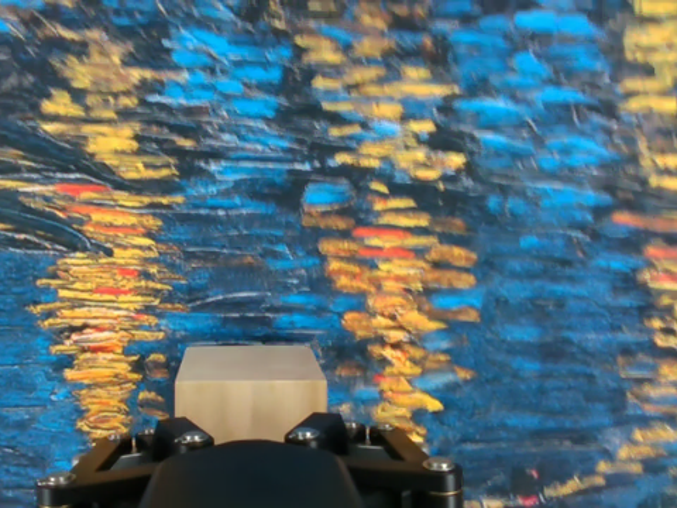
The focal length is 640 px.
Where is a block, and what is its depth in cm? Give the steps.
Pixel: (250, 387)
Opposite edges: (175, 394), (326, 394)
Apparent size = 326 − 175 = 151 px
Real size ≈ 5.1 cm
Depth = focal length × real size / apparent size = 640 × 5.1 / 151 = 21.6 cm
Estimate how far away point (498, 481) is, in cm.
30.7
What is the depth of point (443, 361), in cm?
30.7
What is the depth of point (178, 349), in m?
0.310
